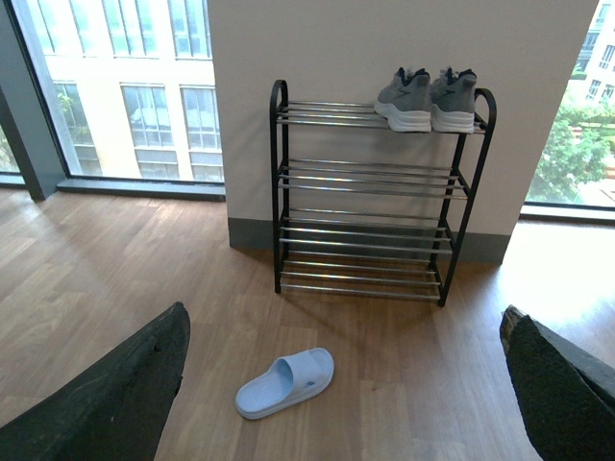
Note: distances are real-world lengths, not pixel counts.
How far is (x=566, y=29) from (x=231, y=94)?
32.05 inches

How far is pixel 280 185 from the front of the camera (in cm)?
98.1

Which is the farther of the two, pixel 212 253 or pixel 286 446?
pixel 212 253

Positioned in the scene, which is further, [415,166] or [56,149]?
[56,149]

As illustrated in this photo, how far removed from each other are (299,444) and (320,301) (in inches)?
14.85

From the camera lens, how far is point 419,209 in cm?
116.5

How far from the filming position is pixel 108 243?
4.259 ft

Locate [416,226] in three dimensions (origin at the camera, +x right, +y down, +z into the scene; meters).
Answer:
(0.341, -0.028, 1.197)

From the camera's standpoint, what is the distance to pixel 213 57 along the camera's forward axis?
0.988 meters

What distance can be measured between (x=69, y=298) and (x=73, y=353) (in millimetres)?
230

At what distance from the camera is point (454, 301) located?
101.7 cm

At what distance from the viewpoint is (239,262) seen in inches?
46.63

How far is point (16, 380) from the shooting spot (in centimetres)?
83.2

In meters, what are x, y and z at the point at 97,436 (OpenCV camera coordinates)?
(-0.035, 0.034, 0.063)

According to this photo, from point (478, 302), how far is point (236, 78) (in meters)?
0.869

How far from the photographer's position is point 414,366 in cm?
85.4

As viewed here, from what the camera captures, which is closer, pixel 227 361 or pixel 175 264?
pixel 227 361

